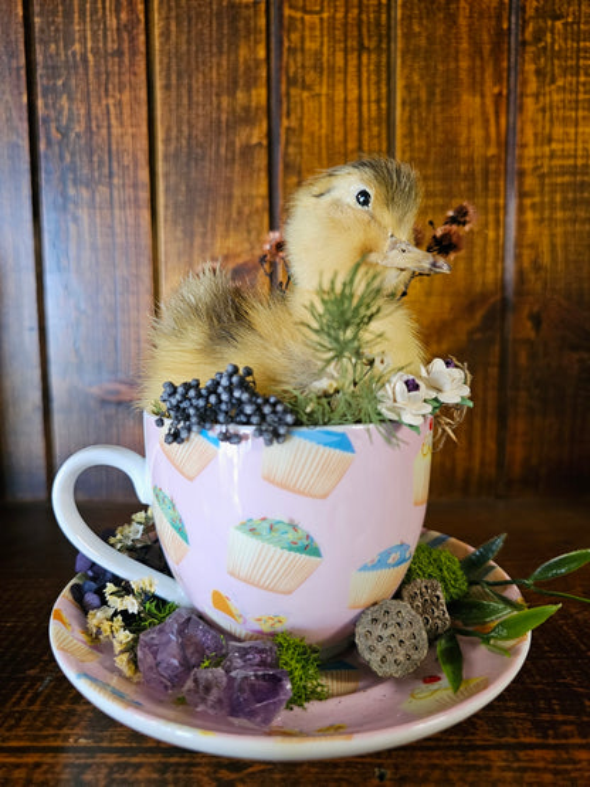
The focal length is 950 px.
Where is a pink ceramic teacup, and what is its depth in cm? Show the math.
Location: (271, 522)
Opposite edges: (56, 514), (421, 525)
Size in the image = √((421 − 56)² + (525 − 514)²) = 365 px
Real size ≈ 11.5 cm
Depth = focal length × real size ÷ size in the image = 950 × 11.5 ÷ 365 = 29.9 cm
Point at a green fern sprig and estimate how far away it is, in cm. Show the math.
Location: (343, 352)
Opposite edges: (335, 423), (358, 263)
Size in the image = √((358 − 335)² + (423 − 263)²) = 162 px
Real size ≈ 4.9 cm
Depth = focal length × real size ÷ size in the image = 950 × 4.9 ÷ 162 = 28.7 cm
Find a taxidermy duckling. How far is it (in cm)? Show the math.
Location: (312, 260)
Opposite edges: (142, 393), (417, 206)
Size in the image = √((417 − 142)² + (393 − 206)²) = 333 px
Real size ≈ 11.1 cm
Depth = focal length × real size ÷ size in the image = 950 × 11.1 ÷ 333 = 31.7 cm
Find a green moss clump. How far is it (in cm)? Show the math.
Location: (299, 668)
Opposite edges: (285, 631), (311, 699)
Size in the image = √((311 − 285)² + (699 − 631)²) = 73 px
Real size ≈ 2.3 cm
Depth = focal length × real size ÷ size in the image = 950 × 2.3 ÷ 73 = 29.9 cm
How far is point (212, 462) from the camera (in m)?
0.29
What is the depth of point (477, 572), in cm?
36.6
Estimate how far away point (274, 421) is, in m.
0.28
